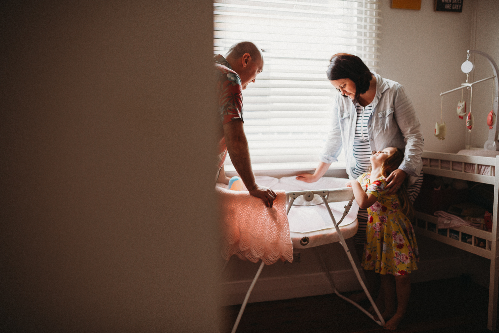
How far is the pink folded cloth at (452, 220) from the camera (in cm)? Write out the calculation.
Edge pixels: (436, 224), (469, 224)
Real span ≈ 19.0 cm
Apparent span = 469 - 436 = 33 px
Focal length ≈ 280 px
Depth = focal length * real span / apparent span = 280 * 19.0 / 33 = 161.2 cm
